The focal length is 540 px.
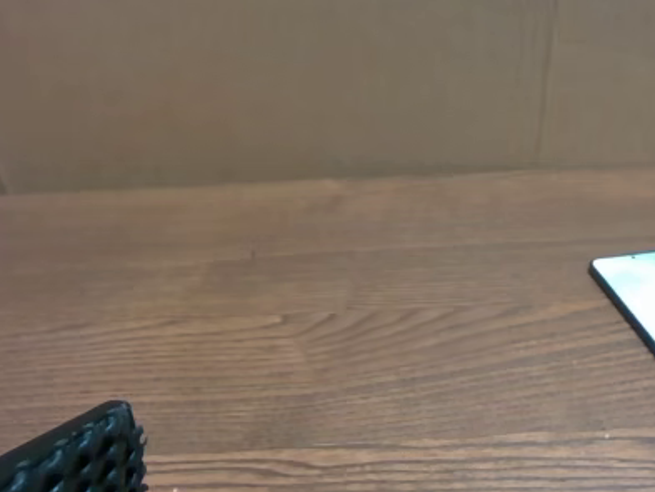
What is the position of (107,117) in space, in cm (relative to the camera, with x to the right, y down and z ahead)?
(-24.4, -14.5, 64.4)

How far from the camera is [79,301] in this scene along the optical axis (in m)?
0.46

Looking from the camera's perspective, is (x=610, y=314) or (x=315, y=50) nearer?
(x=610, y=314)

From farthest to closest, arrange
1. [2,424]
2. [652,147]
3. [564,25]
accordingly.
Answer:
1. [652,147]
2. [564,25]
3. [2,424]

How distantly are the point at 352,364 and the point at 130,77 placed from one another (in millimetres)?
432

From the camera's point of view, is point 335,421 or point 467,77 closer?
point 335,421

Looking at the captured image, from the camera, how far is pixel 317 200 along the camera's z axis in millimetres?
577

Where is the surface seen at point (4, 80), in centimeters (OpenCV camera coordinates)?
(-35.0, -18.1, 64.0)

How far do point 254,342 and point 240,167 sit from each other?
312 mm

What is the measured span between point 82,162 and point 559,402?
59.4 centimetres

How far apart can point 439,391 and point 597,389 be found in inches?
3.77

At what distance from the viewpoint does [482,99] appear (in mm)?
574

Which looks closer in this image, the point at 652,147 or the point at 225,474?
the point at 225,474

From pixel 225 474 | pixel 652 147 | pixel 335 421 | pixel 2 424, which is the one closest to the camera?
pixel 225 474

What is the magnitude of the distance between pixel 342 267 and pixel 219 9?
305 mm

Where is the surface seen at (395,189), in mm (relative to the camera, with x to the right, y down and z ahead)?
(75, -62, 584)

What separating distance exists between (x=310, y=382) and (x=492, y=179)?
348 millimetres

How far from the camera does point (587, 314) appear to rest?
36.9cm

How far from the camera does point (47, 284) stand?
49.1 cm

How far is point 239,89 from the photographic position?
1.985 feet

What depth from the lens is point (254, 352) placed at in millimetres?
379

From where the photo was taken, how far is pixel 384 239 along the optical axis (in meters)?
0.49

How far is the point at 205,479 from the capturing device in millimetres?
296
